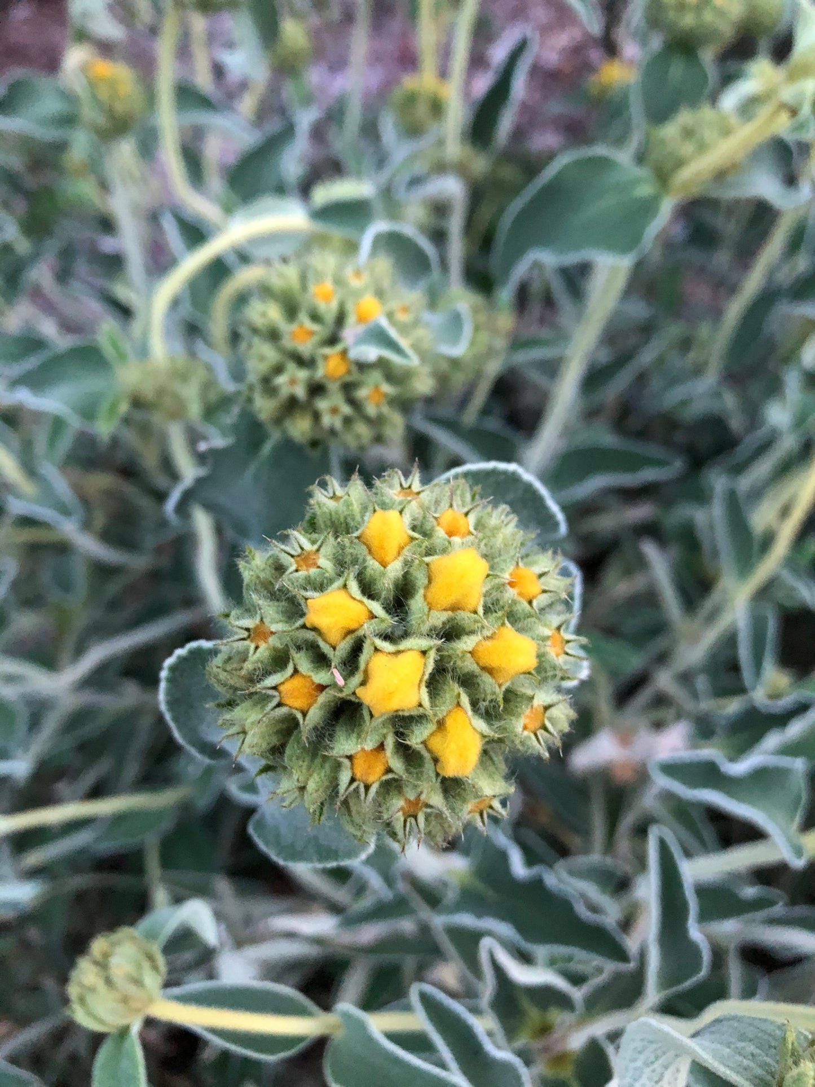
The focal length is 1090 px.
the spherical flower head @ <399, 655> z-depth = 12.4 centimetres.
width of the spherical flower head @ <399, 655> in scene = 4.3 centimetres.
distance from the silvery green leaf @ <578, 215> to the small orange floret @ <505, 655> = 10.5 centimetres.
